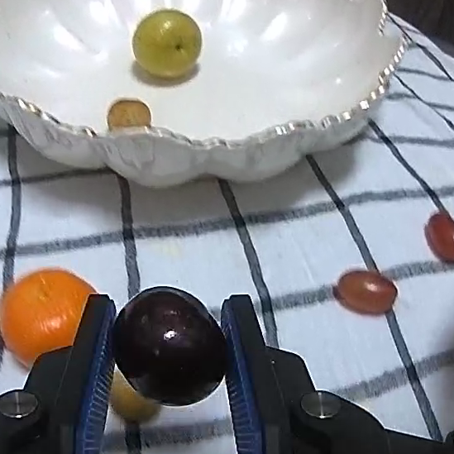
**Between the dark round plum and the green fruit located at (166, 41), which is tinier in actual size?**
dark round plum

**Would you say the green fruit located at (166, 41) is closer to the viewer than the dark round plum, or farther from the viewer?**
farther

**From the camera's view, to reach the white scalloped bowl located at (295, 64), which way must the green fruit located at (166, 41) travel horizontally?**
right

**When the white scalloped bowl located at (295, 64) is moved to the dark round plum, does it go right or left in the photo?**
left

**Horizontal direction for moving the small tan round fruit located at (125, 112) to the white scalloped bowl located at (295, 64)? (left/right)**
right

